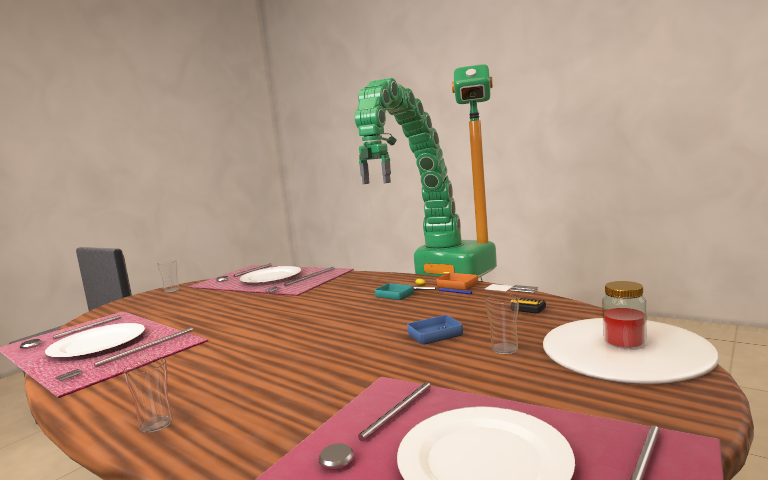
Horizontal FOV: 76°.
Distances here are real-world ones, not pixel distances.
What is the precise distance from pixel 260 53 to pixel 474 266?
4.16 meters

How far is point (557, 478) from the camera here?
767 millimetres

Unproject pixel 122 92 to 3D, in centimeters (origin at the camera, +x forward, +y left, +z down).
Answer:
(413.9, 221.6, -125.0)

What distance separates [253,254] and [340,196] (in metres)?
1.14

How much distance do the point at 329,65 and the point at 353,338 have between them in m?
3.89

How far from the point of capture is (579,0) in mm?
3342

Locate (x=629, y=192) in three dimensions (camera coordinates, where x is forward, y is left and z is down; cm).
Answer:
(338.8, -170.3, -33.0)

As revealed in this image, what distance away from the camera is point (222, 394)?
4.027 feet

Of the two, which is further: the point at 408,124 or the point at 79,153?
the point at 79,153

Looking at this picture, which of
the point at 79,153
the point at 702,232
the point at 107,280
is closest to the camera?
the point at 107,280

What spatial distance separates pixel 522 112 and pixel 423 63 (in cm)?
99.6

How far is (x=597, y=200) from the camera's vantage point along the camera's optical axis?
352.7cm

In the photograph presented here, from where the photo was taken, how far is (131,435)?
1.07 m

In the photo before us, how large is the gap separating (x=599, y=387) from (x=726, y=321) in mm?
2758

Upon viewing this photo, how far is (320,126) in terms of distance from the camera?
16.535ft

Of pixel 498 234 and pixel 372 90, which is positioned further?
pixel 498 234

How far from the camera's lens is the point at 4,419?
2886 mm

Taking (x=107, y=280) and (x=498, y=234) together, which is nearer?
(x=107, y=280)

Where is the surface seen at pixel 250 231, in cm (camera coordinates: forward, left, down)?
(520.4, 142.2, -9.1)

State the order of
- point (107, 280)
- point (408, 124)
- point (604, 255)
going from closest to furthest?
point (408, 124) < point (107, 280) < point (604, 255)

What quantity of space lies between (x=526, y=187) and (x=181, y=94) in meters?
3.23

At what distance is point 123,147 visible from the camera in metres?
4.16

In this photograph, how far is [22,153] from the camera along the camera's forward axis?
3.60 m
